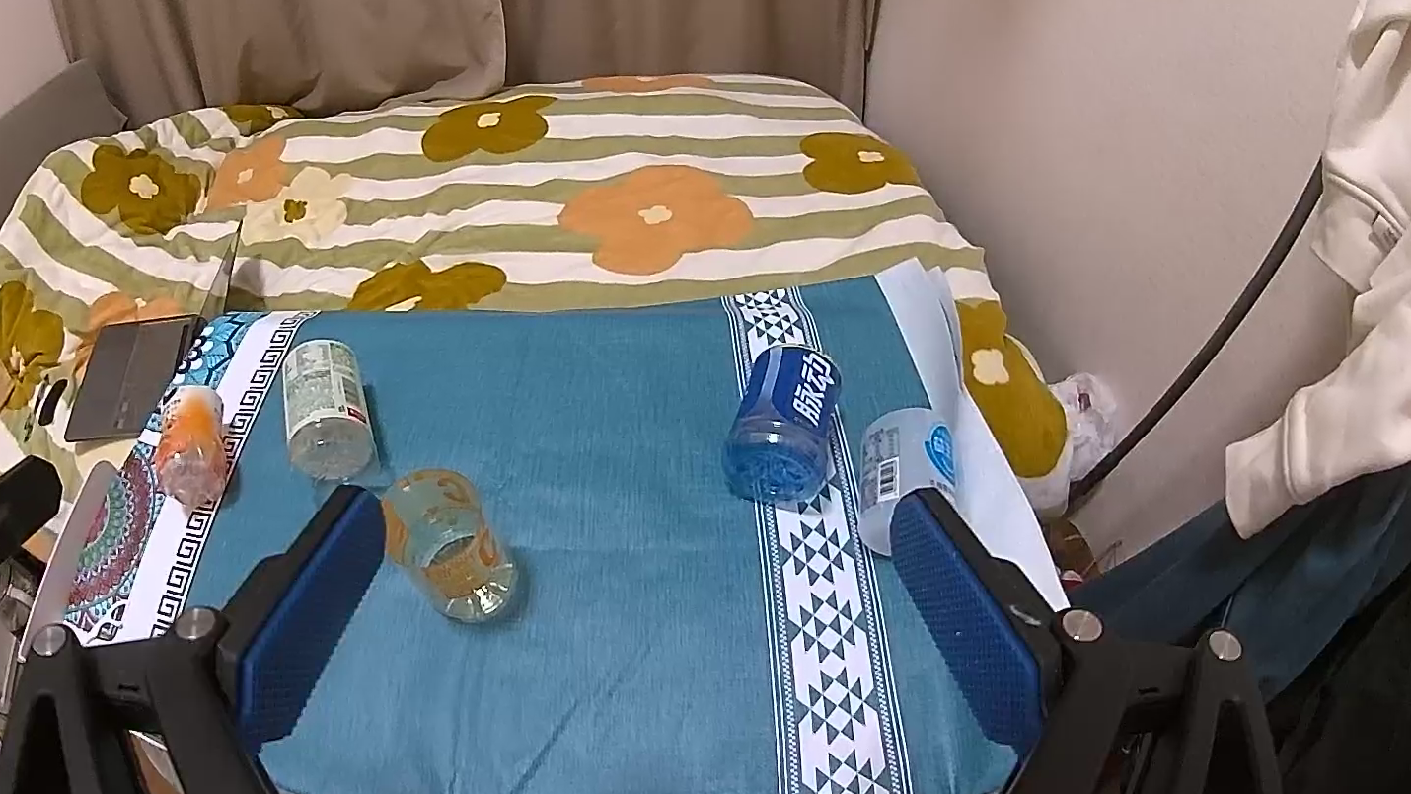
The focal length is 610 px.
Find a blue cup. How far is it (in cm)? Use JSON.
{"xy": [781, 425], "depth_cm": 34.3}
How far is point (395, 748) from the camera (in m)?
0.256
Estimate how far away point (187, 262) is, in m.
0.929
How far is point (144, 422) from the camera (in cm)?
65.0
